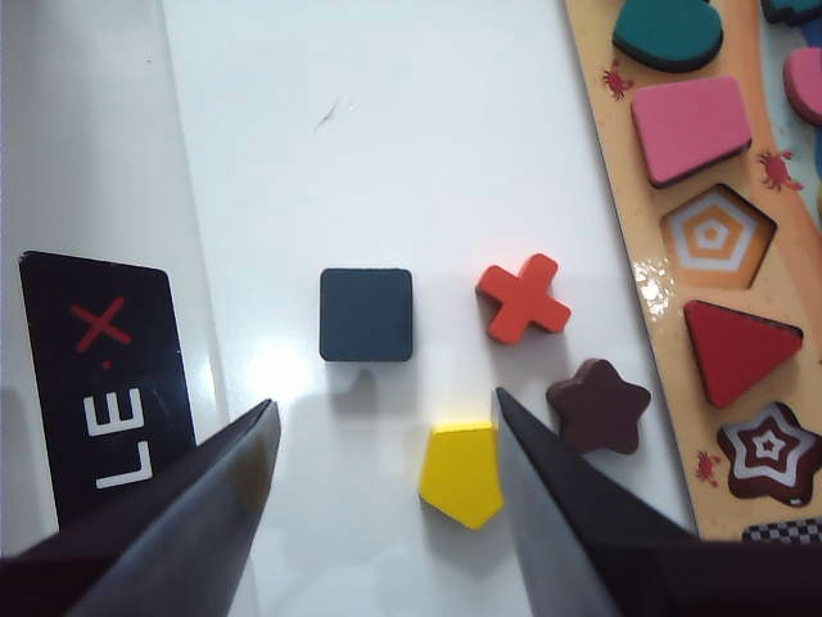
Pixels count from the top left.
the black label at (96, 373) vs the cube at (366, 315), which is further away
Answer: black label
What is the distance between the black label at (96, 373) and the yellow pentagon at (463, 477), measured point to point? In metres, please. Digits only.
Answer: 0.171
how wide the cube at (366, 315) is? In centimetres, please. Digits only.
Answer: 3.3
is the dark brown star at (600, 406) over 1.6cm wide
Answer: yes
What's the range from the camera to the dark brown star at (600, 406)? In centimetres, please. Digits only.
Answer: 21.4
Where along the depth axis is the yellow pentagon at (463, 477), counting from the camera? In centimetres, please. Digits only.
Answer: 20.7
